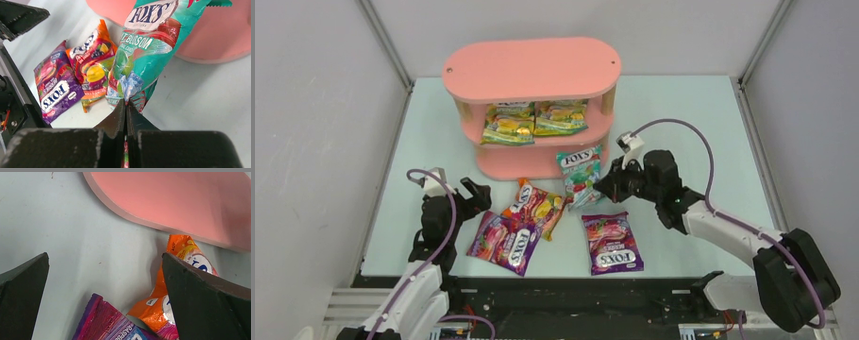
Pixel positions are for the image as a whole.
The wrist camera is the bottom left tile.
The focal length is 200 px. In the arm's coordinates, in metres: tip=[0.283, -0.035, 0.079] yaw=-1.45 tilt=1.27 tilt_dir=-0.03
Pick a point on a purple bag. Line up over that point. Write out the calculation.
Purple bag: pixel (115, 333)
Going straight down, the gripper lands at: (76, 272)
Gap right in the picture ≈ 0.032 m
Gap up in the picture ≈ -0.058 m
Picture right, in the arm's axes = (cos(yaw), sin(yaw)) = (cos(-1.45), sin(-1.45)) = (0.121, -0.993)
Picture up, in the arm's axes = (-sin(yaw), cos(yaw)) = (0.993, 0.121)
Move = gap right · picture right + gap up · picture up = 0.032 · (0.121, -0.993) + (-0.058) · (0.993, 0.121) = (-0.054, -0.039) m
Goal = tip + move = (0.283, -0.035) + (-0.054, -0.039) = (0.229, -0.074) m
Distance to move = √((-0.054)² + (-0.039)²) = 0.067 m
Lined up before moving (within 0.02 m)? 0.067 ≥ 0.02, so no
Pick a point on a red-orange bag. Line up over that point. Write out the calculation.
Red-orange bag: pixel (161, 311)
Going straight down, the gripper lands at: (76, 272)
Gap right in the picture ≈ 0.084 m
Gap up in the picture ≈ -0.040 m
Picture right, in the arm's axes = (cos(yaw), sin(yaw)) = (cos(-1.45), sin(-1.45)) = (0.121, -0.993)
Picture up, in the arm's axes = (-sin(yaw), cos(yaw)) = (0.993, 0.121)
Move = gap right · picture right + gap up · picture up = 0.084 · (0.121, -0.993) + (-0.040) · (0.993, 0.121) = (-0.030, -0.088) m
Goal = tip + move = (0.283, -0.035) + (-0.030, -0.088) = (0.253, -0.123) m
Distance to move = √((-0.030)² + (-0.088)²) = 0.093 m
Lined up before moving (within 0.02 m)? 0.093 ≥ 0.02, so no
